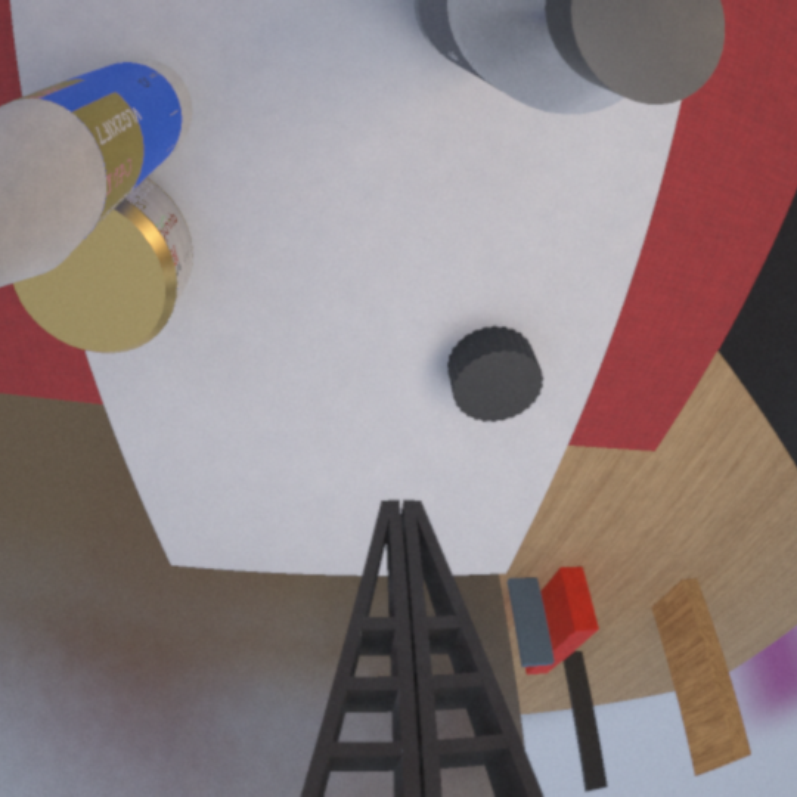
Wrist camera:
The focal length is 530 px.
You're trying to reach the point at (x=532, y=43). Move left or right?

Right.

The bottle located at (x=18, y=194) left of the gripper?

Yes.

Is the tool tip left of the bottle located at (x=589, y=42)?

Yes.

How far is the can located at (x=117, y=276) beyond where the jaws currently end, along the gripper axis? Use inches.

5.0 in.

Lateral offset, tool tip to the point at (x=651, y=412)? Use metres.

Right: 0.182 m.

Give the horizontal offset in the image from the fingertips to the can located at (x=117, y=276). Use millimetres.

Left: 108 mm.

